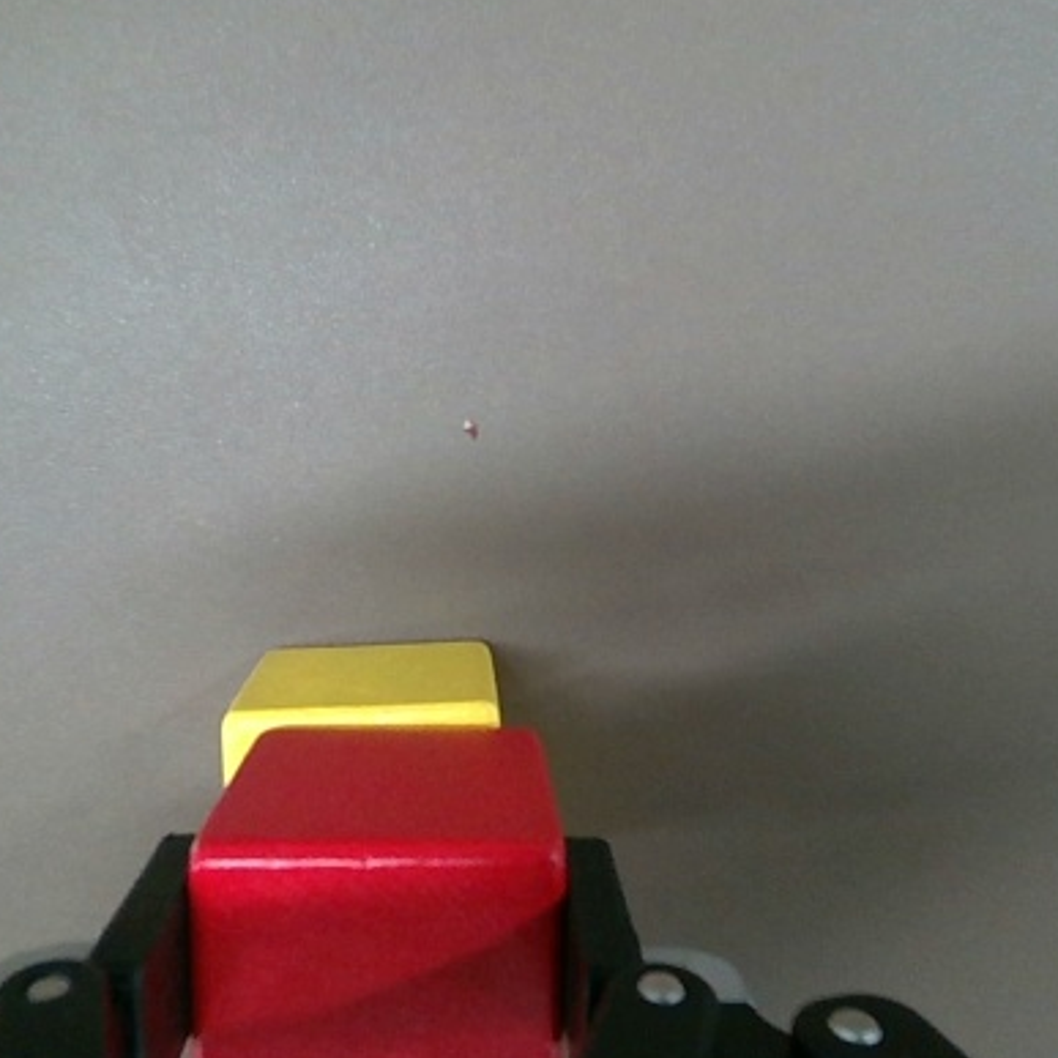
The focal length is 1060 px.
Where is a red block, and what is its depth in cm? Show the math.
Pixel: (375, 865)
Edge pixels: (192, 932), (559, 932)
Span in pixels = 559 - 192 = 367 px
True span ~ 4.7 cm
Depth = focal length * true span / span in pixels = 1060 * 4.7 / 367 = 13.6 cm
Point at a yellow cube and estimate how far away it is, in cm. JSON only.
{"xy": [436, 684], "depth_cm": 19.7}
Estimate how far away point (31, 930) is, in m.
0.235
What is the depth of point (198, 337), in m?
0.223
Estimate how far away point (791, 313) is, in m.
0.227
